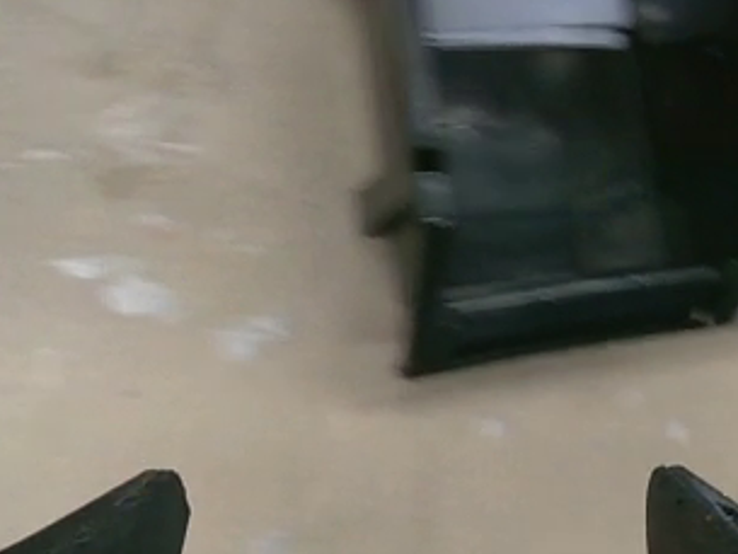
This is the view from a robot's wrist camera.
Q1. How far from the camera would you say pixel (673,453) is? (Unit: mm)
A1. Roughly 330 mm.

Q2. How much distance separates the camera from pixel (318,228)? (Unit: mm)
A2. Roughly 315 mm.

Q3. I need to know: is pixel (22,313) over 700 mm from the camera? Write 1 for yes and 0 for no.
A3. 0

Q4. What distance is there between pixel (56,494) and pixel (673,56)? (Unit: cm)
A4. Roughly 24.5 cm.

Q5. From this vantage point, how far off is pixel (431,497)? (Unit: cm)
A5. Roughly 31.2 cm.

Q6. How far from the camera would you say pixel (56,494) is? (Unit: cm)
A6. Roughly 29.1 cm.

